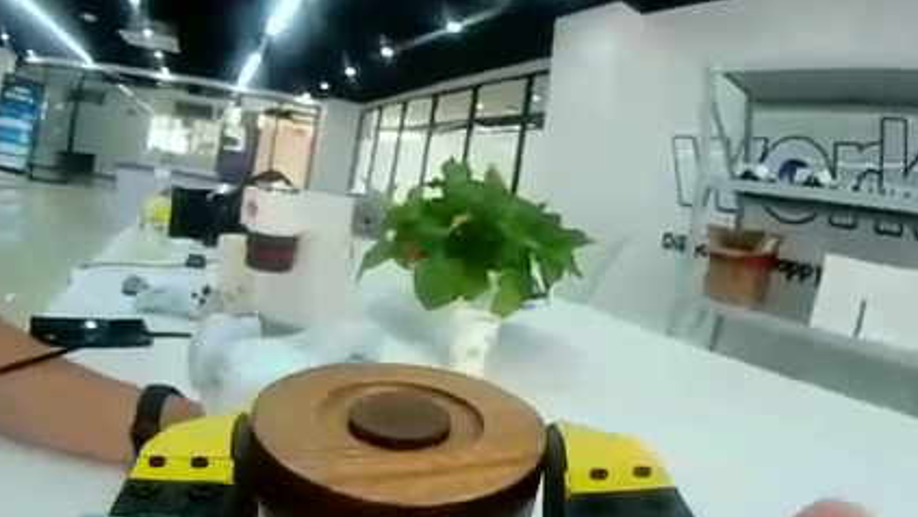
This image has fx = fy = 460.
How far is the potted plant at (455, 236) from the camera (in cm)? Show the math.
Real size ≈ 26.0 cm
Opposite edges: (412, 192), (522, 304)
Size in pixels = √((522 - 412)² + (304 - 192)²) = 157 px
Depth = focal length × real size / size in pixels = 460 × 26.0 / 157 = 76.2 cm
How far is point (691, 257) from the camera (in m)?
1.916
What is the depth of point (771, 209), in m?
1.914
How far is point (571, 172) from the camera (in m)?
3.262
